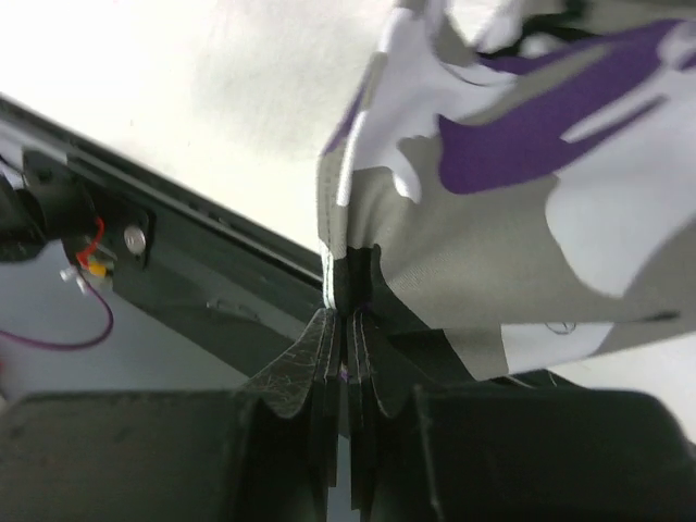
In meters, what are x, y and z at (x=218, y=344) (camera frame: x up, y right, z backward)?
(-0.090, -0.136, -0.454)

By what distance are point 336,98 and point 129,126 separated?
23.1 centimetres

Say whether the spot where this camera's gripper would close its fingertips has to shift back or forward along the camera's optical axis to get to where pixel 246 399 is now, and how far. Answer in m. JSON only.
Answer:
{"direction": "back", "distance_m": 0.114}

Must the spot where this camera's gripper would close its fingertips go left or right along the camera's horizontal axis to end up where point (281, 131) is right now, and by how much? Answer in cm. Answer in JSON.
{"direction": "left", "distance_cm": 5.1}

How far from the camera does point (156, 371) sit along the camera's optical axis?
1.687ft

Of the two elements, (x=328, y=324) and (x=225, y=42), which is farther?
(x=225, y=42)

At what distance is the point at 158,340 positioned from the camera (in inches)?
19.53

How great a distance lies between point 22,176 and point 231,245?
318 millimetres

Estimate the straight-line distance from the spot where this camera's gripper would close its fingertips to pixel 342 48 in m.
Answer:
0.240

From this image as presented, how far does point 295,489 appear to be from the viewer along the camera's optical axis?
0.058m

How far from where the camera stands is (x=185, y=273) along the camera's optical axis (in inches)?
17.56

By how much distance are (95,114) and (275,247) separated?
0.812 ft

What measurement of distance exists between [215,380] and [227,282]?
0.124 m

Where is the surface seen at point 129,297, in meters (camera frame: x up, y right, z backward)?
(-0.044, -0.251, -0.495)

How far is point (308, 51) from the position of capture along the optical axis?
325 millimetres

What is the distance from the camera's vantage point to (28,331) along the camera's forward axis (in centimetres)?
61.9

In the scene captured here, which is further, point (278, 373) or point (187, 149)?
point (187, 149)

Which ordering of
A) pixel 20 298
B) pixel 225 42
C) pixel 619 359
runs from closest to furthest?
pixel 619 359
pixel 225 42
pixel 20 298

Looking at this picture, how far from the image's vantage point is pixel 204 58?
366mm

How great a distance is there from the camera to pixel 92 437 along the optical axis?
3.1 centimetres

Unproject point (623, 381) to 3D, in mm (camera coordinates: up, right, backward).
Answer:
(-84, 192, -293)

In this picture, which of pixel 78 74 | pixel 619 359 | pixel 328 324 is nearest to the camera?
pixel 328 324

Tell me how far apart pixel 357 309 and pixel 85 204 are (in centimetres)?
42.6

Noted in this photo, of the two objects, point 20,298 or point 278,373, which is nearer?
point 278,373

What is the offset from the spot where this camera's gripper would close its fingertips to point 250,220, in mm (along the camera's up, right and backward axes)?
(55, -84, -243)

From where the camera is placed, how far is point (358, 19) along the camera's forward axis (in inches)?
11.93

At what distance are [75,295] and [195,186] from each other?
0.873ft
